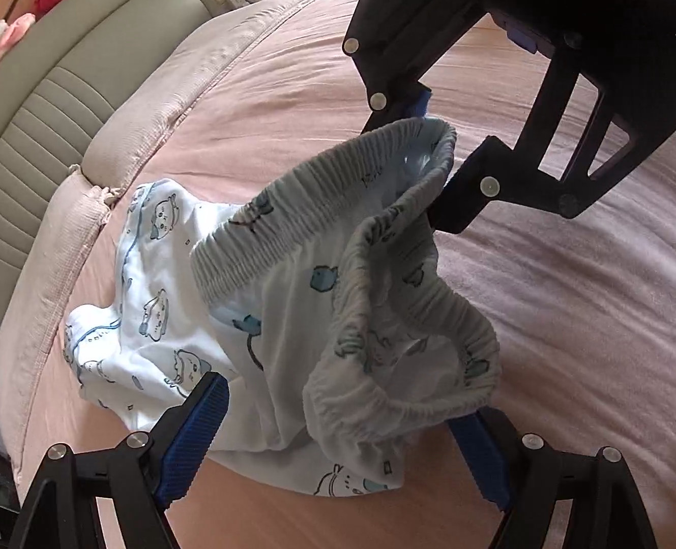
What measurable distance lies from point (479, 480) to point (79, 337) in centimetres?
27.2

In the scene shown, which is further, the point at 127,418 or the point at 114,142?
the point at 114,142

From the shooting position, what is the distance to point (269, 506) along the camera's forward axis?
4.55 inches

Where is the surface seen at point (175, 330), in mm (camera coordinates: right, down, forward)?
(-99, 33, 172)

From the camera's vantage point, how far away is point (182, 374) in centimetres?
15.3

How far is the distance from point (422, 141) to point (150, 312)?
0.667 feet

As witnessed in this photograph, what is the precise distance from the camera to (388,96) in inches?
3.86

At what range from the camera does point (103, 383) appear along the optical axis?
173mm

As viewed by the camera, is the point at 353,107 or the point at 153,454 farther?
the point at 353,107

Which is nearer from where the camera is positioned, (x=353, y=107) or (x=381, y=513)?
(x=381, y=513)

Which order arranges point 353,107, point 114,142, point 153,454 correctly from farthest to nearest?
point 114,142
point 353,107
point 153,454

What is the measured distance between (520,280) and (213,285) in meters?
0.119

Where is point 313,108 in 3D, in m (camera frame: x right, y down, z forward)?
(-0.021, -0.150, 0.254)

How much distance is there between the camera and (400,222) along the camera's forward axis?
3.18 inches

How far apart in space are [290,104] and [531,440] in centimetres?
31.6

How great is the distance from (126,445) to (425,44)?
0.151m

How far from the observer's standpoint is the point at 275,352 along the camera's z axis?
9.3 centimetres

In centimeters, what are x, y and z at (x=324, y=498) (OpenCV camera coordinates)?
(-0.5, 9.5, 10.9)

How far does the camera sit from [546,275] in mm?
113

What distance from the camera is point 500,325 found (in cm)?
11.4

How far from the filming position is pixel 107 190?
43.0 centimetres

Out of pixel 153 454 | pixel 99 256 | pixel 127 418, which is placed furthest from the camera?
pixel 99 256

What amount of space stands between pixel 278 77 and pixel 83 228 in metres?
0.390
